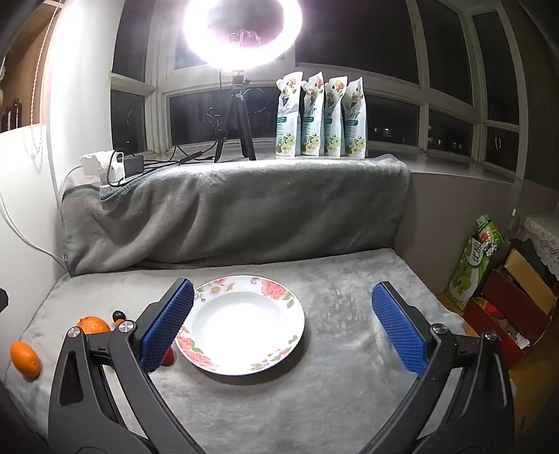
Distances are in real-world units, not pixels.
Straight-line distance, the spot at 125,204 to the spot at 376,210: 50.4 cm.
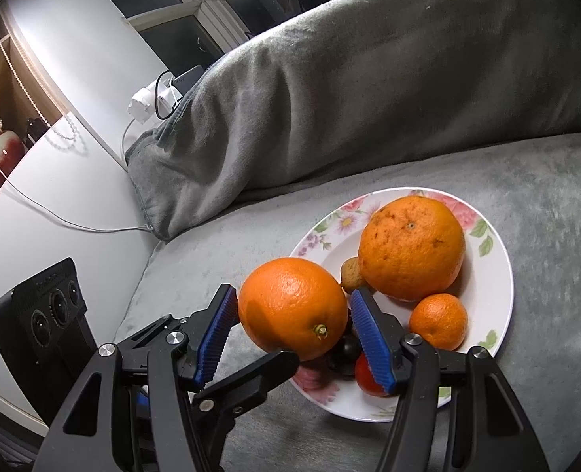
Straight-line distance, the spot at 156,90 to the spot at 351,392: 46.6 cm.
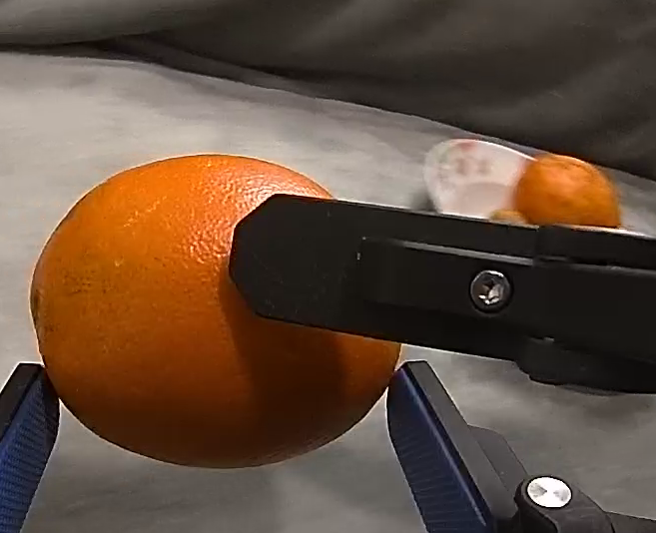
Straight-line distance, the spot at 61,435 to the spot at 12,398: 8.3 cm.
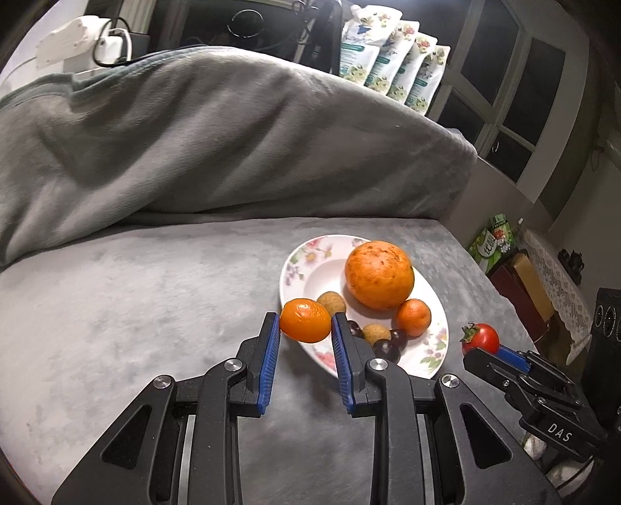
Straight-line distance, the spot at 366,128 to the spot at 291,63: 12.5 cm.
